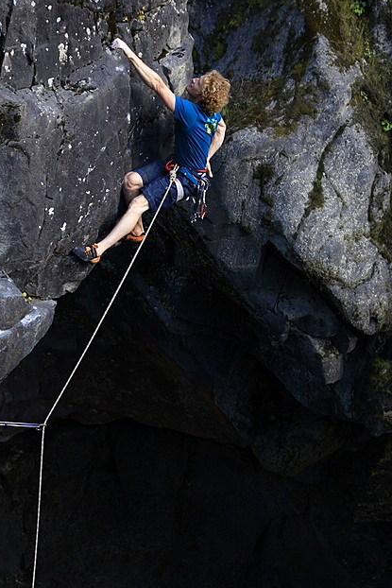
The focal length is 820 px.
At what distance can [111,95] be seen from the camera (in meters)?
5.72

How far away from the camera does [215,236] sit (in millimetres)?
7312

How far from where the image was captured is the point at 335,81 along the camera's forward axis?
23.4 feet

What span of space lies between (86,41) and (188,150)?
116 cm

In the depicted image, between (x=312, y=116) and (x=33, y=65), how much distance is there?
2.72 meters

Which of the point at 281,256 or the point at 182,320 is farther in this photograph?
the point at 182,320

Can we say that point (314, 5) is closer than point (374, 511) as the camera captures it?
Yes

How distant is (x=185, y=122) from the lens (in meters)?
6.06

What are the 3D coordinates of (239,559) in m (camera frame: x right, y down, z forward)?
(0.65, 3.98, 12.26)

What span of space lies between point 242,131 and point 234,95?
51 centimetres

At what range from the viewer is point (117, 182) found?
6276mm

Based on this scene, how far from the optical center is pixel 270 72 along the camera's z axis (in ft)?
24.2

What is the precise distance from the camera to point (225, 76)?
752 cm

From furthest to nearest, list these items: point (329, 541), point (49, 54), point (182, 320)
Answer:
1. point (329, 541)
2. point (182, 320)
3. point (49, 54)

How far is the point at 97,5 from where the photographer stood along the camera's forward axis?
5528 mm

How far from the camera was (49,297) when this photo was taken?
6296 mm

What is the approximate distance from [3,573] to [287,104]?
25.6 feet

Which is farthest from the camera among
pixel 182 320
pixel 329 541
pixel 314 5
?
pixel 329 541

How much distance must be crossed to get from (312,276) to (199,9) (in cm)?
278

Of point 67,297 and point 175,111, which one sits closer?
point 175,111

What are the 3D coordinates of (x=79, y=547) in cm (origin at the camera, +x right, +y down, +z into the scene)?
(-169, 368, 1178)

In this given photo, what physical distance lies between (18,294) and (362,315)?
316 cm

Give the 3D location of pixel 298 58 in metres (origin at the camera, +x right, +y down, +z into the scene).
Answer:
(0.90, -2.09, 7.26)
